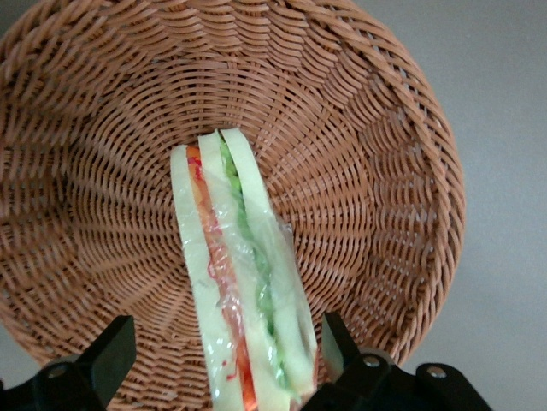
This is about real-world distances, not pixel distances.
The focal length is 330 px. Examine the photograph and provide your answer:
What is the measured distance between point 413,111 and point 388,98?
15 mm

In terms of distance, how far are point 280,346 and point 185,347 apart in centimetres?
14.6

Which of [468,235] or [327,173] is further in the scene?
[468,235]

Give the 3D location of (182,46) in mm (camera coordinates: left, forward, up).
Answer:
(56, 196, 97)

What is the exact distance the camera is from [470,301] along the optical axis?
266mm

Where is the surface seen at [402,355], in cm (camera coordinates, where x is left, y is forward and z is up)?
(-8.0, 21.0, -9.3)

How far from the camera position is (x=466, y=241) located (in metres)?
0.252

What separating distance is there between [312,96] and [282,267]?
113 mm

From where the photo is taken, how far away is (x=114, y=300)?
25.1 cm

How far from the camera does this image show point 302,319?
0.509 ft

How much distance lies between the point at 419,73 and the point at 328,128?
0.064 metres

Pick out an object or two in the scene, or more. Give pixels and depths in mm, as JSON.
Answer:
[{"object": "sandwich", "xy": [243, 282], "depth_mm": 152}, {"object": "basket", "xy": [376, 172], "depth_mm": 219}]

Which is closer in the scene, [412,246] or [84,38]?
[84,38]

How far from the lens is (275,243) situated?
0.540ft

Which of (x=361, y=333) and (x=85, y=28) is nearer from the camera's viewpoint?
(x=85, y=28)

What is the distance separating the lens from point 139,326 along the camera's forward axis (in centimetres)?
25.5

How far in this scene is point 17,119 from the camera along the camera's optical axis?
186 millimetres

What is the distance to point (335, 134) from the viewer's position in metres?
0.214
